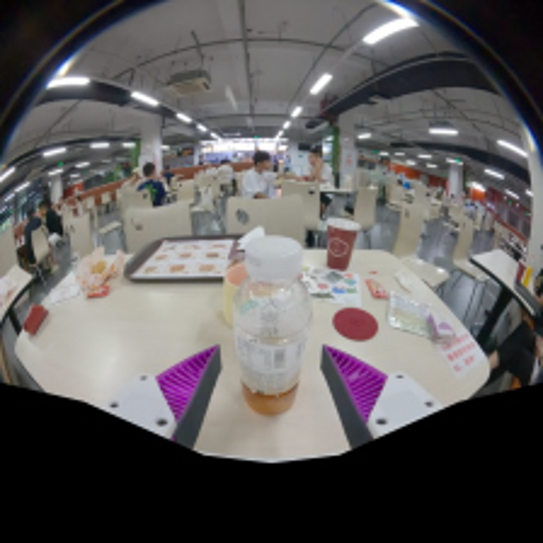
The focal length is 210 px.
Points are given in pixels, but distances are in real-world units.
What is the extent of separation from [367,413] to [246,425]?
0.193 metres

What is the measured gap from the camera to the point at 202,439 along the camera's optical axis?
17.5 centimetres

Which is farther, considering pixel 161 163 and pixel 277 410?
pixel 161 163

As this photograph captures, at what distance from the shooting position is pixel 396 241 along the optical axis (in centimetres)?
129.9

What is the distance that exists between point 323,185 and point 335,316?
2.418 meters

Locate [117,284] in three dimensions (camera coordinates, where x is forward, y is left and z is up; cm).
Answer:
(46.5, 42.2, -3.8)

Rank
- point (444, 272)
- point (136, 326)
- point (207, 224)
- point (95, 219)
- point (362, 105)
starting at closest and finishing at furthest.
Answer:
point (136, 326), point (444, 272), point (95, 219), point (207, 224), point (362, 105)

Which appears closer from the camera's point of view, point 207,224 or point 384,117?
point 207,224

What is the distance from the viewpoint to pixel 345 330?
34.9 centimetres

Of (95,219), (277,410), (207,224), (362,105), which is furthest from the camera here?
(362,105)

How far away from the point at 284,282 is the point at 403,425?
115mm

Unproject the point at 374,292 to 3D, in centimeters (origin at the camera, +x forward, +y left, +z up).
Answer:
(45.4, -24.0, -5.0)

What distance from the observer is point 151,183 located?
6.936 feet

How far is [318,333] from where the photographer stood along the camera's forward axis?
347 mm

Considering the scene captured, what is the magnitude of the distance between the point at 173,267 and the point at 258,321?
18.76 inches

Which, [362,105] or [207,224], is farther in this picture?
[362,105]

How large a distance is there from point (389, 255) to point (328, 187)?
191.2cm

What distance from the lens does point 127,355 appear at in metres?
0.274

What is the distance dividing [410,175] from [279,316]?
8.771m

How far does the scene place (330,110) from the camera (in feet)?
16.497

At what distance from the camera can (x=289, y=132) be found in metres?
7.040

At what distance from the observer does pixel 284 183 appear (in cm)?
179.1

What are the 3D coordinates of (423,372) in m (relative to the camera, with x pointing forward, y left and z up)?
(0.244, -0.245, -0.164)
